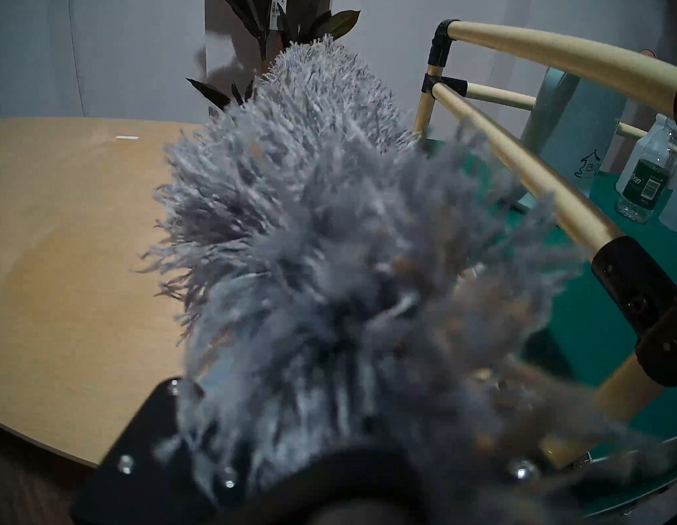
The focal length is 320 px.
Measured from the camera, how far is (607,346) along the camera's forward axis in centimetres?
26.0

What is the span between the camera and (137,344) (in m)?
0.236

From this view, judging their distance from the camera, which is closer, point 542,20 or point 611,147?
point 542,20

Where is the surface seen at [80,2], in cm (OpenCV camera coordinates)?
(-124.0, -121.9, 110.7)

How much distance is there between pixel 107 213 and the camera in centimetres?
35.3

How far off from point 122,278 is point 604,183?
0.843m

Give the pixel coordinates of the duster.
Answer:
(330, 228)

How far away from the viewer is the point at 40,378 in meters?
0.198

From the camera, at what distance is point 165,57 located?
4.304 feet

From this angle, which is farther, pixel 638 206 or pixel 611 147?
pixel 611 147

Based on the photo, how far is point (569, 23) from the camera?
1076 mm

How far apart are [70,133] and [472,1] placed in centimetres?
157.9

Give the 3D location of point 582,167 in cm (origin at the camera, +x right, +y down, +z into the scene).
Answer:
(31.5, -11.8, 37.1)

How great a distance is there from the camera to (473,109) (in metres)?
0.364

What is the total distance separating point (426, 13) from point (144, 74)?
1.357 metres

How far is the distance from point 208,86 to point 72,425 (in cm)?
120.0

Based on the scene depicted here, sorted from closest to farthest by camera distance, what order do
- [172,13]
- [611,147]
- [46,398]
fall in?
[46,398]
[172,13]
[611,147]

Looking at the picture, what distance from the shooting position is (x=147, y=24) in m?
1.212
